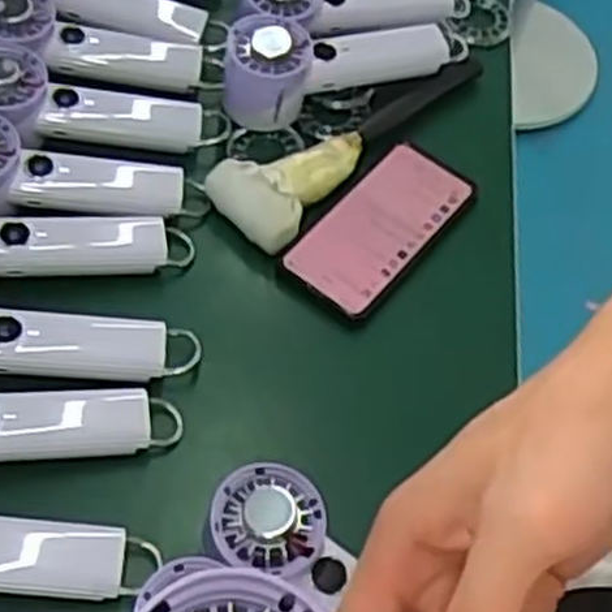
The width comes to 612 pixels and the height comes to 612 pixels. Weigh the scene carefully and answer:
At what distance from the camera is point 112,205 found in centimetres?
67.2

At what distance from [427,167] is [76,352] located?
0.30 meters

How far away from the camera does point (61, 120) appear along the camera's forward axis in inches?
27.29

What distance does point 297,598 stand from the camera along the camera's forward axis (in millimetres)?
259

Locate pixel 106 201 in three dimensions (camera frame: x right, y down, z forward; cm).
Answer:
(-13.9, -7.3, 67.1)

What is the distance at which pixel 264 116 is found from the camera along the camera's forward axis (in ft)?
2.39

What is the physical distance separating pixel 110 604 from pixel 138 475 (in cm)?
8.1

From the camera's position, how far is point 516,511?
0.868 feet

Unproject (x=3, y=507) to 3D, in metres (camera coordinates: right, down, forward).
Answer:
(-0.178, 0.119, 0.565)

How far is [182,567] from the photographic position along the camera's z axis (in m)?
0.51

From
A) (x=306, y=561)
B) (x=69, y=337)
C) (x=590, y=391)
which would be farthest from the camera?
(x=69, y=337)

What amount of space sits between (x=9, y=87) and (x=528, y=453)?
511mm

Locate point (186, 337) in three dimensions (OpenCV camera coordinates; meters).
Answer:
(-0.078, 0.021, 0.633)

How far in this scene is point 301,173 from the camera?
0.69 meters

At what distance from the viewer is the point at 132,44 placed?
2.452 feet

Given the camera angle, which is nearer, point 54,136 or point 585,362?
point 585,362

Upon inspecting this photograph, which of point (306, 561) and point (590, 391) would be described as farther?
point (306, 561)

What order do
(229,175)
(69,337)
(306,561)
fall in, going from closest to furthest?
1. (306,561)
2. (69,337)
3. (229,175)

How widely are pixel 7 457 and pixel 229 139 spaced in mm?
294

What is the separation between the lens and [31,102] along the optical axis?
0.68m

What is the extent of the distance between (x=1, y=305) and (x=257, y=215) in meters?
0.18

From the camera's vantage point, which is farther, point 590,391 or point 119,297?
point 119,297

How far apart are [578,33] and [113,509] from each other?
1735 mm
